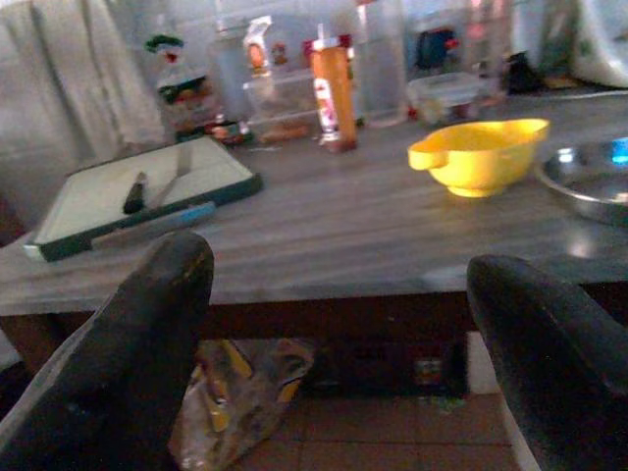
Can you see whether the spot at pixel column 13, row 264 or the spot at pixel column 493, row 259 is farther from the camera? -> The spot at pixel column 13, row 264.
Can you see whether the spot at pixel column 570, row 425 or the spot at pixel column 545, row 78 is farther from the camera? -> The spot at pixel column 545, row 78.
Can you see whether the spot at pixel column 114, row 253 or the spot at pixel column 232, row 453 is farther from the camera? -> The spot at pixel column 232, row 453.
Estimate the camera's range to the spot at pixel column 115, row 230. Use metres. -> 0.465 meters.
